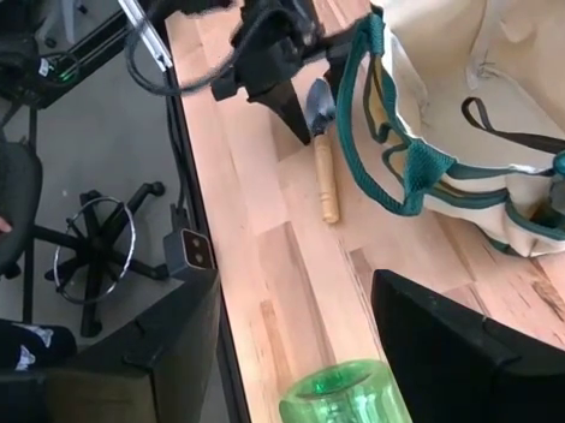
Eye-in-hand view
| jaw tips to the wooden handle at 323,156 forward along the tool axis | 30 centimetres. |
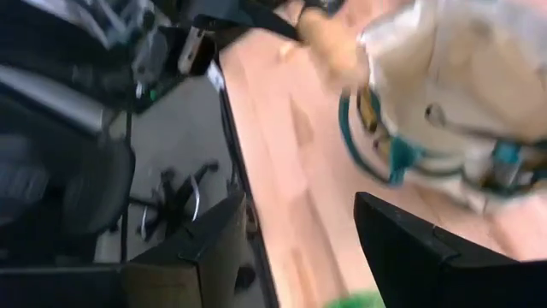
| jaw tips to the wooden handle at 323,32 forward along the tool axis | 9 centimetres. |
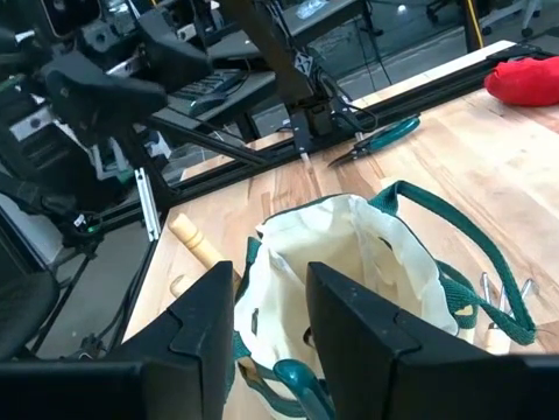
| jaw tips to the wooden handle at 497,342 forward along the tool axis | 15 centimetres. |
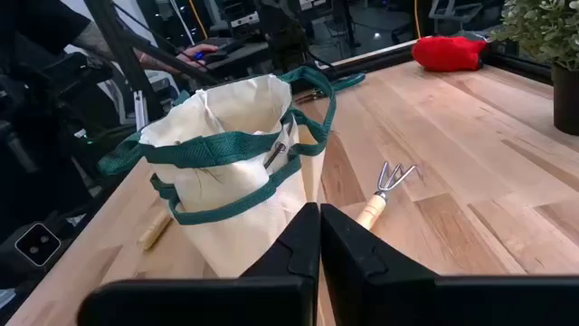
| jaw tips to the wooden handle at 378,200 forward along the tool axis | 17 centimetres. |
